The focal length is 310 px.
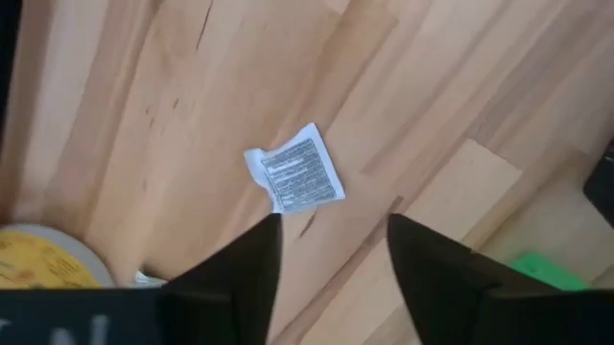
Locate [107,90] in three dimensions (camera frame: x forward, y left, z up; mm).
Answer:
(181, 119, 50)

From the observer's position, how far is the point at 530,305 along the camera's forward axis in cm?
4.7

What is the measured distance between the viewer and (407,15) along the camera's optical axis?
156 mm

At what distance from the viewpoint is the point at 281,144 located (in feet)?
0.613

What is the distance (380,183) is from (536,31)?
112 millimetres

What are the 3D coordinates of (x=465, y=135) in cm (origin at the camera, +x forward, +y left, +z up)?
(17.7, -9.0, 2.3)

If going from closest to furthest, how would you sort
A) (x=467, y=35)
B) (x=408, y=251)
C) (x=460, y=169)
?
(x=408, y=251) → (x=467, y=35) → (x=460, y=169)

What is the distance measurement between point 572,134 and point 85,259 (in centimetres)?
32.0

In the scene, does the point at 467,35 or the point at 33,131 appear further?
the point at 33,131

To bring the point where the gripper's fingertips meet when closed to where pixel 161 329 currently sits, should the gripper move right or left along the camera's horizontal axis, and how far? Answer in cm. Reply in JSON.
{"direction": "left", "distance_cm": 2.7}

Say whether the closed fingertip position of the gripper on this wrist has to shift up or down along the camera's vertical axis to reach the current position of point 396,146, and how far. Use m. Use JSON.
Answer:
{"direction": "up", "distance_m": 0.036}

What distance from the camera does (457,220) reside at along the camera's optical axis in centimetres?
19.8

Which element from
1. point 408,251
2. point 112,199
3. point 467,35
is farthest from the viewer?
point 112,199

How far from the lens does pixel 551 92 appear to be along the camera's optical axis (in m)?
0.165

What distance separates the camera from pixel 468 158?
182 millimetres

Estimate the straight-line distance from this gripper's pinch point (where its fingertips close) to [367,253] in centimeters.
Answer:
11.3

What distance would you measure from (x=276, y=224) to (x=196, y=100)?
0.117 meters

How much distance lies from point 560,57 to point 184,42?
0.649 feet

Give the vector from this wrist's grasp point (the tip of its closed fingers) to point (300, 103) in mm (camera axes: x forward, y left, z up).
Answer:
(67, 15, 60)

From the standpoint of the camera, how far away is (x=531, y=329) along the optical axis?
4.7cm

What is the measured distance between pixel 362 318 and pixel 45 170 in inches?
9.67

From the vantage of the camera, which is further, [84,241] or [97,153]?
[84,241]

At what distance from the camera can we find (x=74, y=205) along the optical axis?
0.701 feet

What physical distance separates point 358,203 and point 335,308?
90 millimetres

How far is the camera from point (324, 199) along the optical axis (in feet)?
0.650

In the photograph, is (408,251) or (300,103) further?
(300,103)

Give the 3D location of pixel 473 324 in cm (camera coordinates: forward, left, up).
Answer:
(6.1, -3.2, -3.0)
